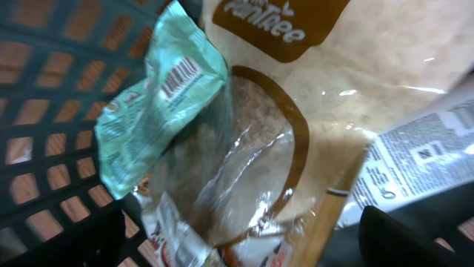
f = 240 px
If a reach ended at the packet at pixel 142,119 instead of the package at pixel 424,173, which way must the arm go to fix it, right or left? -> right
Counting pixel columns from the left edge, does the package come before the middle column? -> no
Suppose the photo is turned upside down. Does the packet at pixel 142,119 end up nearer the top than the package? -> no
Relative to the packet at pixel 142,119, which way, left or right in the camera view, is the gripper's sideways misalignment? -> right
